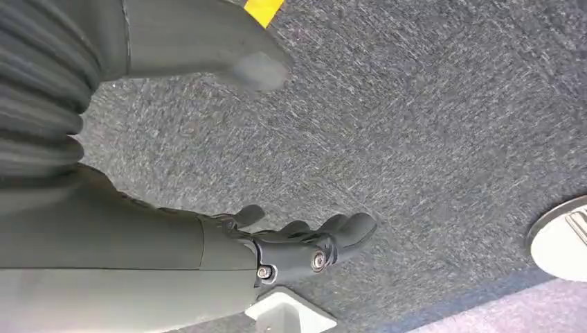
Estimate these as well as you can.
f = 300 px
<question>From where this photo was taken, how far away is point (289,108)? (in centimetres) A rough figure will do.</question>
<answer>70 cm.</answer>
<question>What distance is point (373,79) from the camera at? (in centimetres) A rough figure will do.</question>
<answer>That's 63 cm.</answer>
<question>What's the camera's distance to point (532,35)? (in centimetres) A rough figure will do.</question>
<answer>Its depth is about 54 cm.</answer>
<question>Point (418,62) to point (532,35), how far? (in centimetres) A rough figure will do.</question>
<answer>The distance is about 20 cm.</answer>
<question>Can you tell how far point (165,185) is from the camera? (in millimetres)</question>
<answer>Roughly 916 mm from the viewpoint.</answer>
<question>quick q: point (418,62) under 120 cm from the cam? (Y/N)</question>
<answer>Y.</answer>
